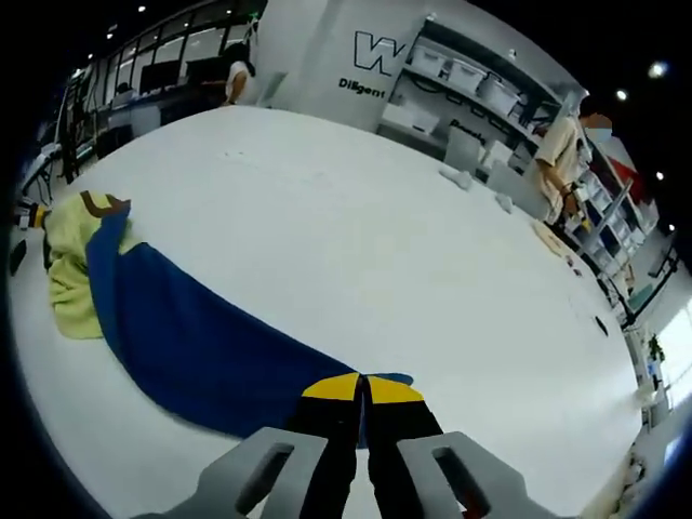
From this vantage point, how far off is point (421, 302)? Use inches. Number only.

10.6

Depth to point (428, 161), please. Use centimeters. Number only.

79.3

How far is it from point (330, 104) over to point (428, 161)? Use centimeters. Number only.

195.7

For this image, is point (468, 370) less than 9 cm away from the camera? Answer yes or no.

no

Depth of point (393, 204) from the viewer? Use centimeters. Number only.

41.9

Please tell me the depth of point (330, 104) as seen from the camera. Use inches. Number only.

79.5

